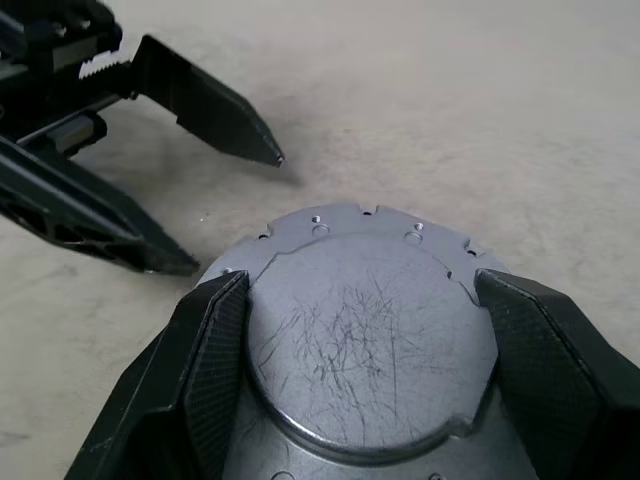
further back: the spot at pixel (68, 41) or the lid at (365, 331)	the spot at pixel (68, 41)
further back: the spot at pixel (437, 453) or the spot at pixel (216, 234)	the spot at pixel (216, 234)
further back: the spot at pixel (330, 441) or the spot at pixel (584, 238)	the spot at pixel (584, 238)
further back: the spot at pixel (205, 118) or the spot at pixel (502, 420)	the spot at pixel (205, 118)
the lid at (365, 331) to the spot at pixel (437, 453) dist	0.028 metres
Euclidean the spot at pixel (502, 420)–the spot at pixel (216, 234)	0.118 metres
